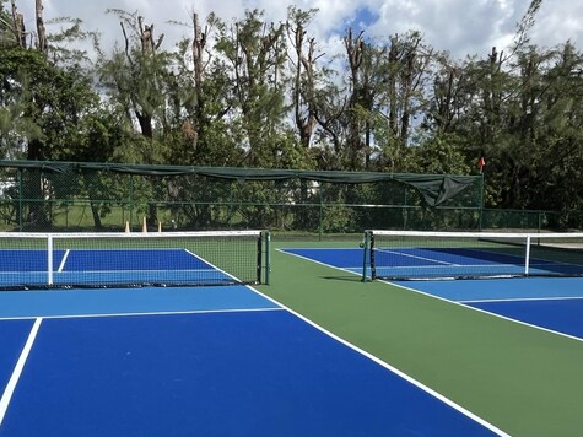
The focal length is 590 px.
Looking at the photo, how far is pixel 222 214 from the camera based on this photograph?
68.6ft

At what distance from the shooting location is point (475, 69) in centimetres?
3270

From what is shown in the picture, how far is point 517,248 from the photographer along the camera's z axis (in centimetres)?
2043

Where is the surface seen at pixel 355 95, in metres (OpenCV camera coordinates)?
(3.51, -6.79, 32.89)

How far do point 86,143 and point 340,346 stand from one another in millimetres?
19814

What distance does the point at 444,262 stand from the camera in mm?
16696

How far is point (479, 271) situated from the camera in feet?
47.1

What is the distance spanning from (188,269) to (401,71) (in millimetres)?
22951

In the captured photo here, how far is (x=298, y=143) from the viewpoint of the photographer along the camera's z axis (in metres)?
27.5

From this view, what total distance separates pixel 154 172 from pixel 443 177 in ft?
36.4

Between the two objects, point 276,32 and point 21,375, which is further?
point 276,32

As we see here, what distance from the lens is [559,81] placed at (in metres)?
30.5

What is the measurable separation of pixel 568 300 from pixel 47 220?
15769mm

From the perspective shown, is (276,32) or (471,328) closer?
(471,328)

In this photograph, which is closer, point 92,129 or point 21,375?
point 21,375

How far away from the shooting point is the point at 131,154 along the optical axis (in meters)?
23.8

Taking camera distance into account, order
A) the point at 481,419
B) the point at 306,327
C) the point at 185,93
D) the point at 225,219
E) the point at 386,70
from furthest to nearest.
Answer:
the point at 386,70 → the point at 185,93 → the point at 225,219 → the point at 306,327 → the point at 481,419

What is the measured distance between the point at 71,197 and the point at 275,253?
7.32 m

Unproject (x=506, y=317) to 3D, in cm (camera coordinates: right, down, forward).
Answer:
(325, 150, 903)

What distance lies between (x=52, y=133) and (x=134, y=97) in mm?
3671

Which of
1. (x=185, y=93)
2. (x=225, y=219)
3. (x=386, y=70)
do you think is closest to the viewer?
(x=225, y=219)

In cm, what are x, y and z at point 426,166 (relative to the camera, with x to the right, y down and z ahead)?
(642, -248, 2844)

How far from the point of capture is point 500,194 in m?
31.9
